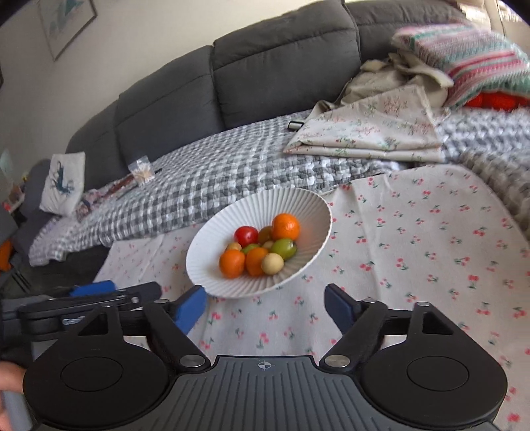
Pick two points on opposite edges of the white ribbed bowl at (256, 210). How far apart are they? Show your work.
Physical span ≈ 20.9 cm
Opposite edges: (191, 280), (327, 205)
Span in the image = √((327 − 191)² + (280 − 205)²) = 155 px
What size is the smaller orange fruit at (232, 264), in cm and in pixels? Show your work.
Physical span ≈ 3.7 cm
Opposite edges: (232, 249), (232, 278)
Span in the image = 278 − 249 = 29 px
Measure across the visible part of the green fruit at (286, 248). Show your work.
Physical span ≈ 2.8 cm
Opposite edges: (275, 242), (294, 254)
Span in the image = √((294 − 275)² + (254 − 242)²) = 22 px
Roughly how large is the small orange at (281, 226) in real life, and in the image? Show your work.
Physical span ≈ 3.7 cm
Opposite edges: (271, 226), (299, 227)
Span in the image = √((299 − 271)² + (227 − 226)²) = 28 px
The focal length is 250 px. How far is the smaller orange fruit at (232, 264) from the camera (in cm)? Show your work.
Depth = focal length × physical span / span in the image = 250 × 3.7 / 29 = 31.9 cm
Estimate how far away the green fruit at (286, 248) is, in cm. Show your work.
Depth = focal length × physical span / span in the image = 250 × 2.8 / 22 = 31.8 cm
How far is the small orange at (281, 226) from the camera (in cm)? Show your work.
Depth = focal length × physical span / span in the image = 250 × 3.7 / 28 = 33.0 cm
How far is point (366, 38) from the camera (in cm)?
63.7
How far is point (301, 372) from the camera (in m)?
0.053
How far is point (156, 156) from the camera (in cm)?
100.8
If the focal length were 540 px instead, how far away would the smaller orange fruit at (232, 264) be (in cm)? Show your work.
Depth = focal length × physical span / span in the image = 540 × 3.7 / 29 = 68.9 cm
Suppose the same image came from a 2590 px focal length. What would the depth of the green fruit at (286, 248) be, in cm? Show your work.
Depth = focal length × physical span / span in the image = 2590 × 2.8 / 22 = 329.6 cm
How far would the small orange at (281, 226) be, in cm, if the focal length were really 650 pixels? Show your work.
Depth = focal length × physical span / span in the image = 650 × 3.7 / 28 = 85.9 cm
